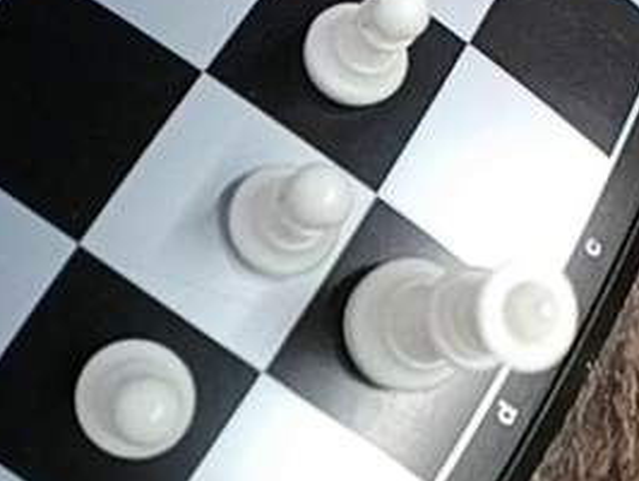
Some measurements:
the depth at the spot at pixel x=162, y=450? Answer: It's about 0.105 m away.
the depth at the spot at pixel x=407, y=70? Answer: It's about 0.128 m away.
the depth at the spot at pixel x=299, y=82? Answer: It's about 0.123 m away.
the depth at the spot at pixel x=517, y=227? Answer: It's about 0.130 m away.
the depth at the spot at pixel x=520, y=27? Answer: It's about 0.136 m away.
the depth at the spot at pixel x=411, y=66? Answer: It's about 0.129 m away.
